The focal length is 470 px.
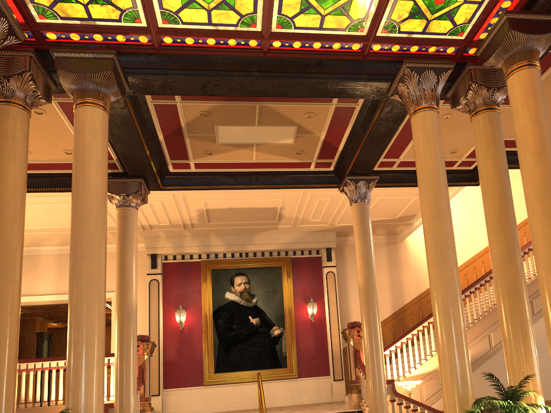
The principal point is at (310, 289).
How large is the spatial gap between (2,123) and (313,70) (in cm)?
354

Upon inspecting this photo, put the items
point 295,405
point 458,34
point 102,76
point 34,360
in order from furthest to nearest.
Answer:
point 295,405
point 34,360
point 458,34
point 102,76

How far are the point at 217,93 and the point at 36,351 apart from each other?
12.0 m

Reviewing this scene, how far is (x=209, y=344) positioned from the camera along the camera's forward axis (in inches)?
498

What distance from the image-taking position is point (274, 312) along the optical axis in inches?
517

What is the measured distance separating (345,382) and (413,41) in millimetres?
9484

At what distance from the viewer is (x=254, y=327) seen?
12970 millimetres

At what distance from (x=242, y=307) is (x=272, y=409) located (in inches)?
119

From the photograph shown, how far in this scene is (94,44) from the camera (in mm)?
5364

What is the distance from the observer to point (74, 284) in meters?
4.73

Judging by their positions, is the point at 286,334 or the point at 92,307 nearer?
the point at 92,307

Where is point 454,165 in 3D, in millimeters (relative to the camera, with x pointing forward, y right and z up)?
(9423, 2838, 2508)

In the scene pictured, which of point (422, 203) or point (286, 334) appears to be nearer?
point (422, 203)

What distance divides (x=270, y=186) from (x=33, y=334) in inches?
394

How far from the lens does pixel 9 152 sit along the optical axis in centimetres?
489

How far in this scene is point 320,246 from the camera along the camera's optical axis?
13.4 m

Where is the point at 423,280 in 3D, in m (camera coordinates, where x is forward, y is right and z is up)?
(14.28, 3.40, 0.27)

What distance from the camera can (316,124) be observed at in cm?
750

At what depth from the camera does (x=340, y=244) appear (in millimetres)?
14099

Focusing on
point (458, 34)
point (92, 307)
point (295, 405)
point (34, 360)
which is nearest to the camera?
point (92, 307)

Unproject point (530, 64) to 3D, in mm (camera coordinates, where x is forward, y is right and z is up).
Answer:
(5077, 2337, 2449)

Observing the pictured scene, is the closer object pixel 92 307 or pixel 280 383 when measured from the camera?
pixel 92 307

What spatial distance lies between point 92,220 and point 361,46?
12.3ft
